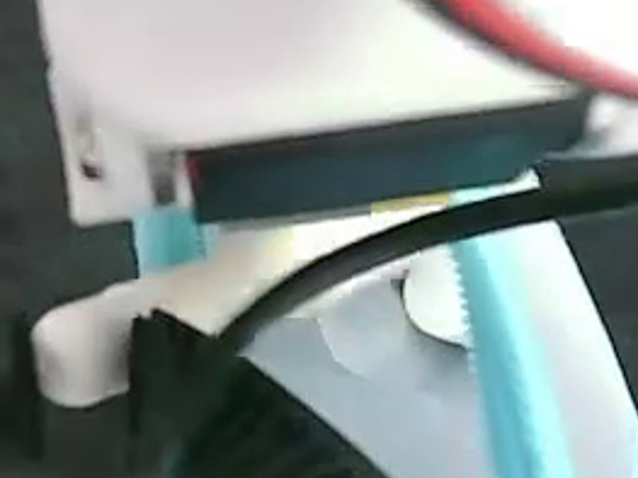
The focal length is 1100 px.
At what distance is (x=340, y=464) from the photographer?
0.352 ft

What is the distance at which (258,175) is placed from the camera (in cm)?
9.5

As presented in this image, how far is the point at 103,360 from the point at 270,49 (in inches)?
2.08

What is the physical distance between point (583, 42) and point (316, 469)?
0.158 feet

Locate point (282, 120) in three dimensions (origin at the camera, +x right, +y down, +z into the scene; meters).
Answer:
(-0.003, -0.009, 0.084)

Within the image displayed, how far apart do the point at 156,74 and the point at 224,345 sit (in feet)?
0.157

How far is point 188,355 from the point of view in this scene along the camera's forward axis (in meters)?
0.122

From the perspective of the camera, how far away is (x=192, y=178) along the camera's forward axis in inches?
3.74

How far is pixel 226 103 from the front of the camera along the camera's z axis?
0.084m

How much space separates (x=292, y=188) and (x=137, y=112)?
0.020 meters

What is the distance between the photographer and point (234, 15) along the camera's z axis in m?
0.082

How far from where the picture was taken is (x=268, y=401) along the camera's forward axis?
0.385ft

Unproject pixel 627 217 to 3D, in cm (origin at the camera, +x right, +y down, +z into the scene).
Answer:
(9.5, -0.7, 36.0)

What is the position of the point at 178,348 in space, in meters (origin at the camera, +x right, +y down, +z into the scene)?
(-0.016, 0.012, 0.123)

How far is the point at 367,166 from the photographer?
0.096 m

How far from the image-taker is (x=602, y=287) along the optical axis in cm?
34.8
